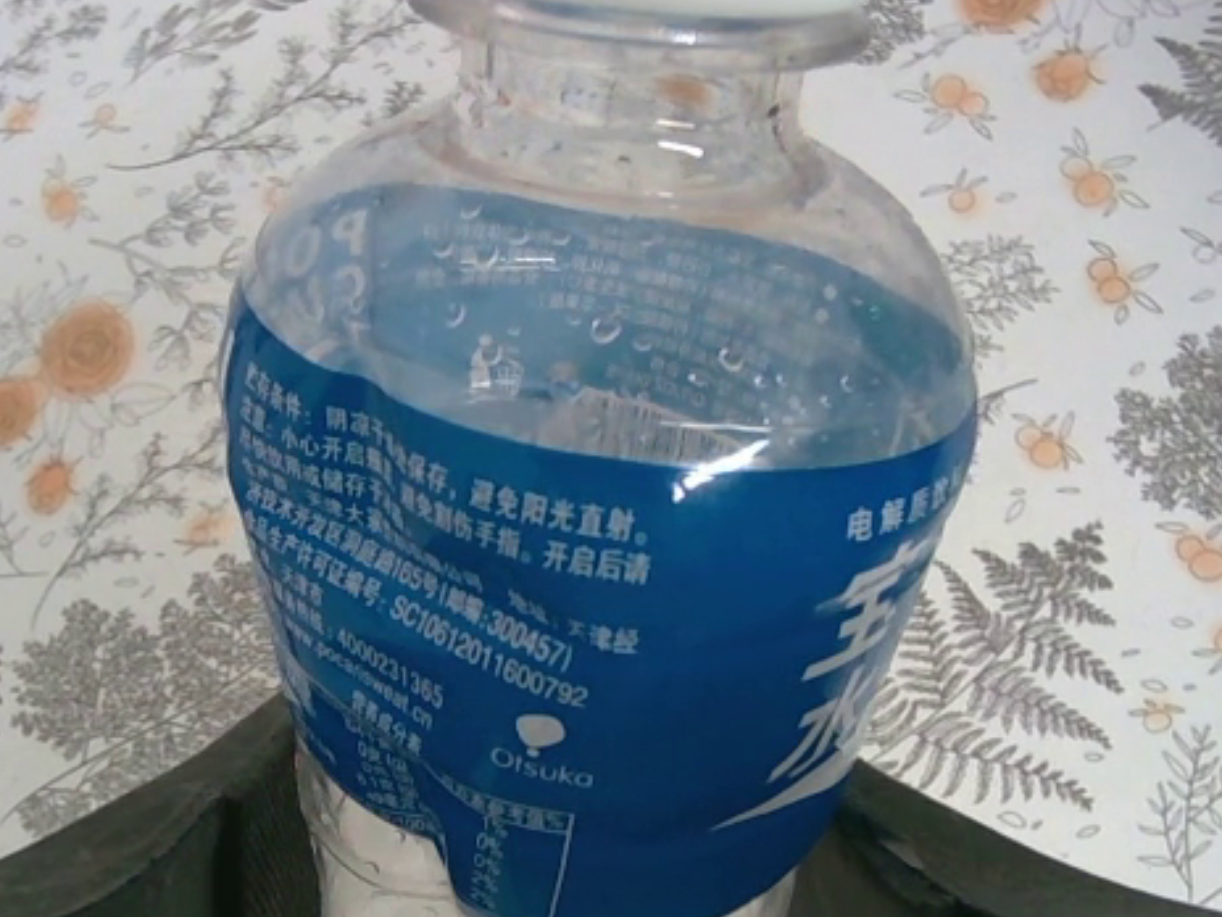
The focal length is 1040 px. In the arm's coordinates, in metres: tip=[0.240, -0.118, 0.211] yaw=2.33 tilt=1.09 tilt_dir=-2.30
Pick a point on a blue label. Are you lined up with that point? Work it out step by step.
Blue label: pixel (607, 533)
Where the gripper would land if lowered vertically: (538, 703)
Error right in the image ≈ 0.019 m
Error up in the image ≈ 0.003 m
Image right, in the arm's axes = (cos(yaw), sin(yaw)) = (cos(2.33), sin(2.33)) = (-0.688, 0.725)
Image up, in the arm's axes = (-sin(yaw), cos(yaw)) = (-0.725, -0.688)
Move = error right * image right + error up * image up = 0.019 * (-0.688, 0.725) + 0.003 * (-0.725, -0.688) = (-0.015, 0.012) m
Goal = tip + move = (0.240, -0.118) + (-0.015, 0.012) = (0.225, -0.106) m
Distance to move = sqrt((-0.015)^2 + 0.012^2) = 0.019 m
Lined up (within 0.02 m)? 0.019 < 0.02, so yes
